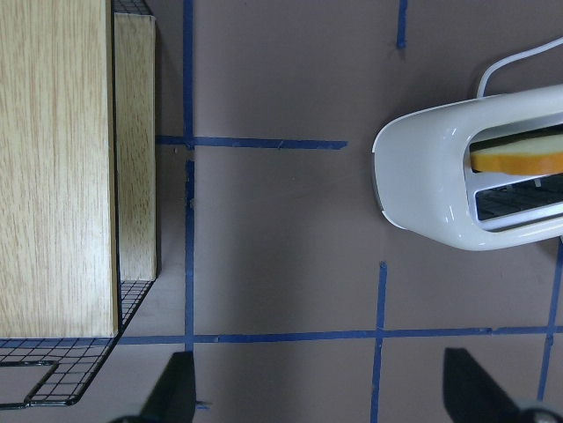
In this image, the toaster sits on the gripper's right.
In my own camera frame, to point at the toaster I have to go up.
Measured along the approach axis, the fingertips are short of the toaster by 20 cm.
